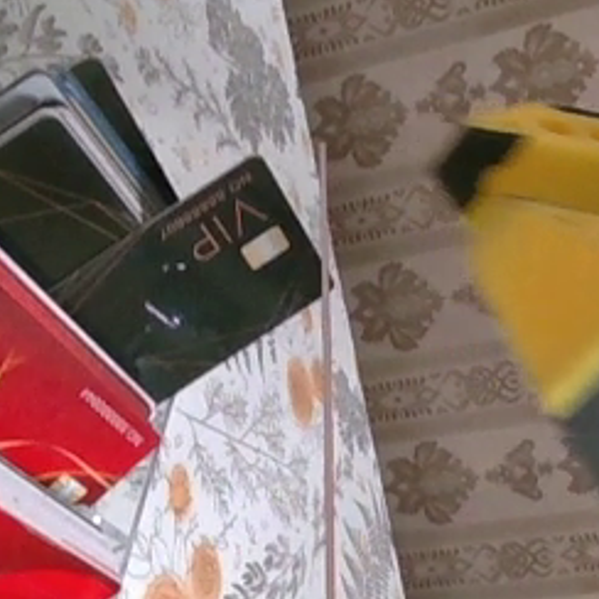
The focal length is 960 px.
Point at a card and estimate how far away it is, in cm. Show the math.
Location: (222, 268)
Edge pixels: (103, 347), (295, 219)
Apparent size = sqrt((295 - 103)**2 + (347 - 219)**2) = 231 px
Actual size ~ 5.5 cm
Distance from the camera = focal length * actual size / apparent size = 960 * 5.5 / 231 = 22.9 cm
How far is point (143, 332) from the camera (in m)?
0.23
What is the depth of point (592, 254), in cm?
17.8
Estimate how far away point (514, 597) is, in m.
0.76
